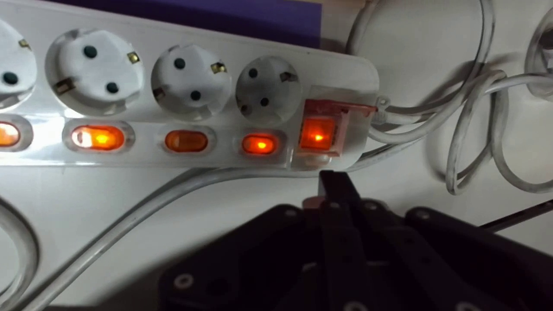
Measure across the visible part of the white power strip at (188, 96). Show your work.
Physical size ≈ 7.3 cm
Opposite edges: (188, 166), (190, 27)
Apparent size = sqrt((190 - 188)^2 + (166 - 27)^2) = 139 px
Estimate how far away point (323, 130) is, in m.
0.202
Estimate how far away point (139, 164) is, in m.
0.168
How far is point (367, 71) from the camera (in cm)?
19.7
